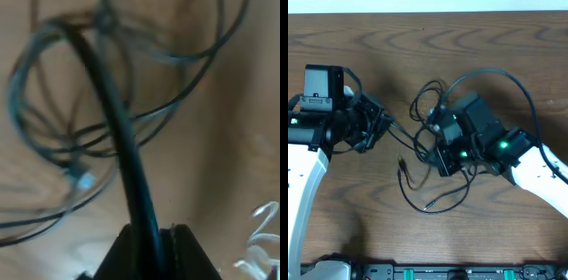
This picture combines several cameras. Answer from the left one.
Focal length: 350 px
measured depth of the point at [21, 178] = 12.5 inches
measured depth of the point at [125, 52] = 12.2 inches
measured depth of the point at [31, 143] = 11.9 inches
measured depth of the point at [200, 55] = 14.6 inches
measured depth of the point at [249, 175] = 23.3 inches
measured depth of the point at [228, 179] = 21.8 inches
